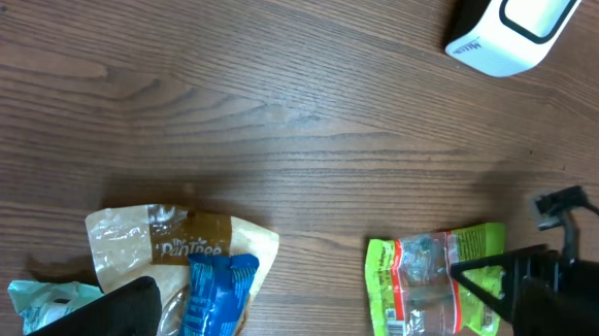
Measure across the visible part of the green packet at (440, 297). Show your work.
Real span ≈ 13.0 cm
Endpoints: (431, 233), (446, 335)
Span in the image = √((446 - 431)² + (335 - 233)²) = 103 px
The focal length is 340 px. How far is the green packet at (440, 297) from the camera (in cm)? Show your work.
Distance from the camera = focal length · real span / span in the image = 340 · 13.0 / 103 = 42.9 cm
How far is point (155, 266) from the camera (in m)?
0.28
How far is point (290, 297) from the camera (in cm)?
36.0
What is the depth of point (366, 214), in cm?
37.1
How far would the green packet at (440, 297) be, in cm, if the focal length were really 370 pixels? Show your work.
Distance from the camera = focal length · real span / span in the image = 370 · 13.0 / 103 = 46.7 cm
